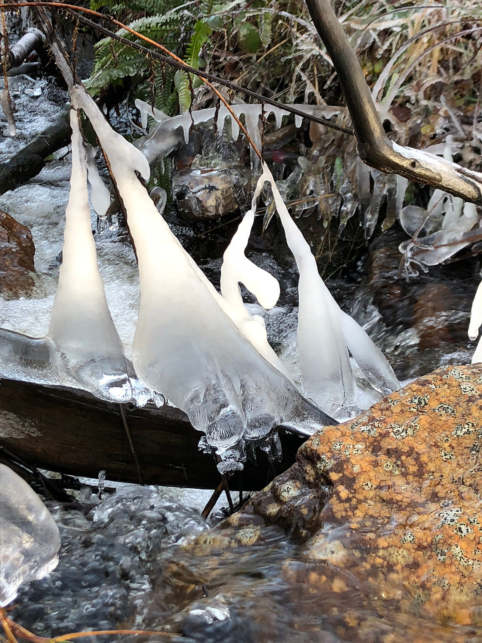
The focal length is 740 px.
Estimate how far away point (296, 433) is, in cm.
71.5
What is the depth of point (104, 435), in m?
0.734
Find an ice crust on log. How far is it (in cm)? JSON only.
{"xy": [194, 324], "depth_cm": 62.4}
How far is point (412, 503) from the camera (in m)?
0.555
